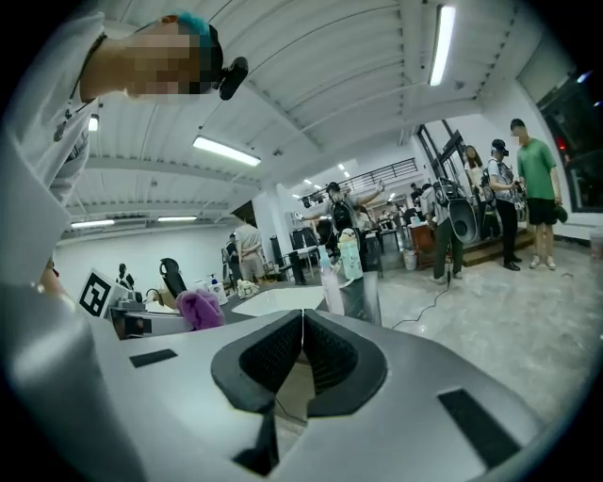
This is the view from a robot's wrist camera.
### Could you figure out which of pixel column 366, row 124 and pixel column 191, row 329 is farther away?
pixel column 366, row 124

### Which of these is closer to the viewer: pixel column 330, row 120 or pixel column 271, row 229?
pixel column 330, row 120

### Pixel column 304, row 237 nearer to the lens than pixel column 414, row 262?
no

### Estimate depth: pixel column 182, row 269. Measure in meters. Digits only.
3.74

### Give an estimate of the distance between pixel column 330, row 120 and pixel column 271, row 229. Measure in meters. Digits only.
3.02

### In the actual world, pixel column 366, row 124 is how far from pixel column 182, row 269 (meters)? Digits only.
6.23

